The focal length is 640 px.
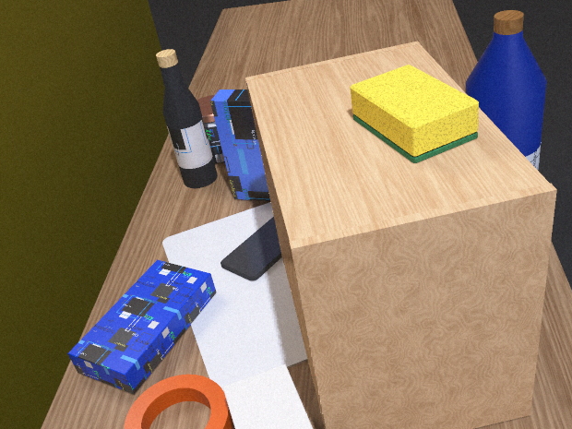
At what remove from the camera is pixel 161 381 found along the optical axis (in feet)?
2.383

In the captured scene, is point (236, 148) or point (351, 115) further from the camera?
point (236, 148)

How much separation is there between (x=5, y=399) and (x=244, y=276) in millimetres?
469

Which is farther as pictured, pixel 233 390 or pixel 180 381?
pixel 180 381

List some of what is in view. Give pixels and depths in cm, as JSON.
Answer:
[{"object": "sponge", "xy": [414, 113], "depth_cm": 53.5}, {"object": "phone", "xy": [255, 253], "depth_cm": 90.7}, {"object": "box", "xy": [143, 326], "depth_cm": 78.2}, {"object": "bottle", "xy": [185, 125], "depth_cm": 102.0}]

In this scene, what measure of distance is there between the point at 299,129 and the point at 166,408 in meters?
0.353

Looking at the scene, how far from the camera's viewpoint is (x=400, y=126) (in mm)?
535

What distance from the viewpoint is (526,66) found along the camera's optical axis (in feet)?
2.278

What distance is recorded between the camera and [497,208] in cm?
48.3

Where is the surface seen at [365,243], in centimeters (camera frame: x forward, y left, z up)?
(48.2, -6.0, -2.2)

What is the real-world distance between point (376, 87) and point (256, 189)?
1.489ft

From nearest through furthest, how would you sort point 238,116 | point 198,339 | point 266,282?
1. point 198,339
2. point 266,282
3. point 238,116

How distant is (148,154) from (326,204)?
1.317 metres

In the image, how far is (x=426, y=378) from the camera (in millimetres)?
585

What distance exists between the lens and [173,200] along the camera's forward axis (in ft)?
3.511

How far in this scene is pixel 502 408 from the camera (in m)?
0.630

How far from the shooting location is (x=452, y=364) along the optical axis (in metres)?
0.580

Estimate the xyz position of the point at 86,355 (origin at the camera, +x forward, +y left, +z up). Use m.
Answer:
(0.757, 0.237, -0.167)
